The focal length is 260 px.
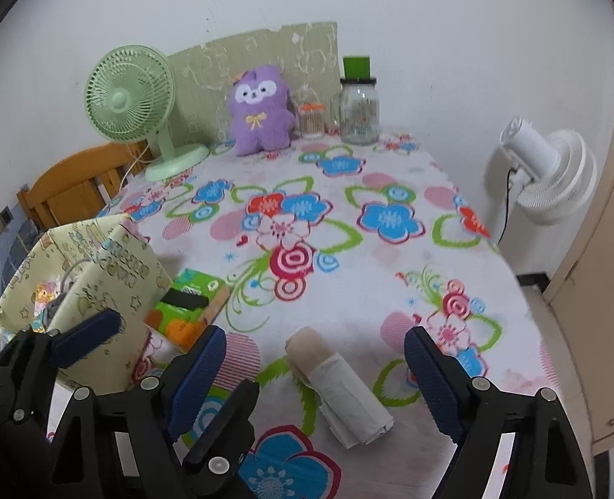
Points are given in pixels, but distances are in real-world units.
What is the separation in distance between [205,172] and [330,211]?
0.31m

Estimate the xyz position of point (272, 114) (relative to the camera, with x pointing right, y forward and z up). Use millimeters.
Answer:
(-73, 491, 281)

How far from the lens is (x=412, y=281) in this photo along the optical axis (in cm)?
23.2

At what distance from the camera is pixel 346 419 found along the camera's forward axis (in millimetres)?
138

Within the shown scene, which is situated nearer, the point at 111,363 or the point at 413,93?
the point at 111,363

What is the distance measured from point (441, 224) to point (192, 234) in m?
0.32

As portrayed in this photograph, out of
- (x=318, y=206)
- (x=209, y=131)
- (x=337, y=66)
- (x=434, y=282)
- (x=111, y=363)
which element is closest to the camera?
(x=111, y=363)

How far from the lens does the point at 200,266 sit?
282mm

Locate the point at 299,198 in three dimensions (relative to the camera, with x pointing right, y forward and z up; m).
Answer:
(-0.010, 0.366, 0.072)

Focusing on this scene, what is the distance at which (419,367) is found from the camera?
0.09 meters

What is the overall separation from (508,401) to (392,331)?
146 millimetres

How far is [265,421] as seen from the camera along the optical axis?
0.504 feet

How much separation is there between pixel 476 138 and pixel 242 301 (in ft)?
2.43

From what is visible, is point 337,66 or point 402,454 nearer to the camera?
point 402,454

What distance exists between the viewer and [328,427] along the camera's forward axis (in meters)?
0.15

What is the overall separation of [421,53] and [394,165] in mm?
358

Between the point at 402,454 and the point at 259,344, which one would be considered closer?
the point at 402,454

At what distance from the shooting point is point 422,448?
4.84 inches

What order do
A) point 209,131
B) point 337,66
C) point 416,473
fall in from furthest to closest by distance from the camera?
point 209,131
point 337,66
point 416,473

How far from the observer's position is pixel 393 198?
1.125 feet

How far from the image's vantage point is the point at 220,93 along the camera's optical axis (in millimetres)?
564

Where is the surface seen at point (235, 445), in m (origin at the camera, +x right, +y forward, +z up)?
(-0.027, 0.073, -0.071)

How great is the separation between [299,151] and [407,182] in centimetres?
23.5
